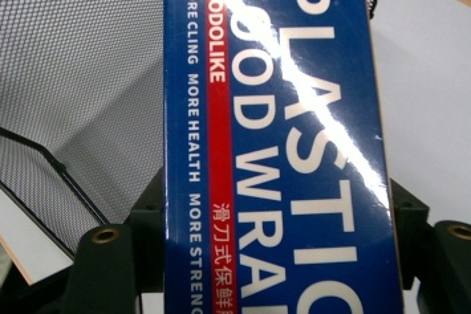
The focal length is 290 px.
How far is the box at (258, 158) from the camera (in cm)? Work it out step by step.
Real size ~ 5.5 cm
Endpoints: (165, 158), (385, 158)
Apparent size = 385 - 165 = 220 px
Distance = focal length * real size / apparent size = 290 * 5.5 / 220 = 7.2 cm
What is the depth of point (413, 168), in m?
0.265
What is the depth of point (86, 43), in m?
0.349
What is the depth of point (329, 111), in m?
0.074
